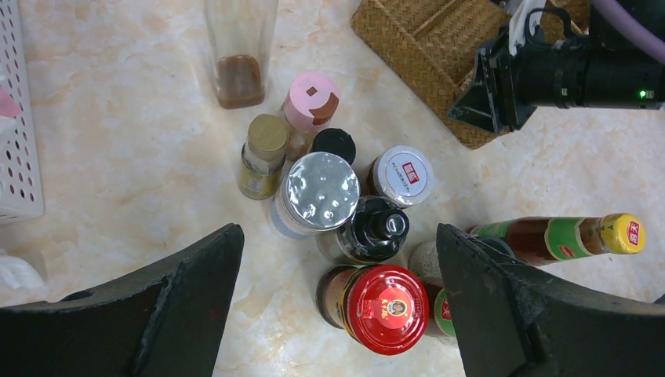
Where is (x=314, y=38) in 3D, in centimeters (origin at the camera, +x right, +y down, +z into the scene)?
(-3.2, -19.8, 44.8)

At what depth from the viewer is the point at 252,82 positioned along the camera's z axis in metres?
0.351

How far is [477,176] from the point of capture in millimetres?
470

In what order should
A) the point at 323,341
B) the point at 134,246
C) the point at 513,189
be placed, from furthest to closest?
the point at 513,189, the point at 323,341, the point at 134,246

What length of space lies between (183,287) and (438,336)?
0.250 metres

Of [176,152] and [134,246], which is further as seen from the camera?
[176,152]

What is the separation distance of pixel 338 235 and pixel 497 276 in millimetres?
222

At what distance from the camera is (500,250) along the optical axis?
0.321 m

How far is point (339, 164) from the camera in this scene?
256 millimetres

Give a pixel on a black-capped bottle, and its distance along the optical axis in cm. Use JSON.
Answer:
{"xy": [377, 228], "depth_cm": 27.6}

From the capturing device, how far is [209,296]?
112 mm

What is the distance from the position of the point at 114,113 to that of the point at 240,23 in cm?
19.6

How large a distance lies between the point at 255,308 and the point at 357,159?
20.8 cm

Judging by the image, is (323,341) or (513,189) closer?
(323,341)

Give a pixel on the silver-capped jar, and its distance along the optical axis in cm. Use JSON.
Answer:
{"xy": [320, 192], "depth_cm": 24.6}

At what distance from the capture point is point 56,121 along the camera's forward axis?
0.343 meters

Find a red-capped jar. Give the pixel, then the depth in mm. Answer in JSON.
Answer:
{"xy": [386, 309], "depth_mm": 254}

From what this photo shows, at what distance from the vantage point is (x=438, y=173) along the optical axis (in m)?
0.454

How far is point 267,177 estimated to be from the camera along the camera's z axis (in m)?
0.296

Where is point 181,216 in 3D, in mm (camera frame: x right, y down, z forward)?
(-165, 29, 356)
